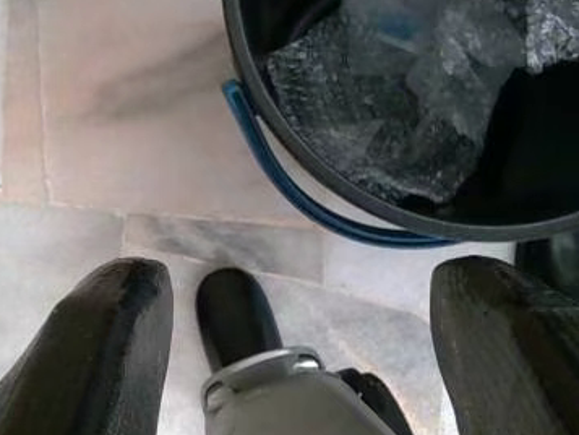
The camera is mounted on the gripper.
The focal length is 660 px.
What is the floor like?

The floor is made of pale, marble-like tiles.

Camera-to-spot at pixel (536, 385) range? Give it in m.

0.069 meters

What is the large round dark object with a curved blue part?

Bucket

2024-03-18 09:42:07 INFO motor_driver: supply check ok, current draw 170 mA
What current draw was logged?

The logged current draw was 170 mA.

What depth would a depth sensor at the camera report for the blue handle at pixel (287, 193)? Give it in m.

0.407 meters

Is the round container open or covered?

It is open at the top.

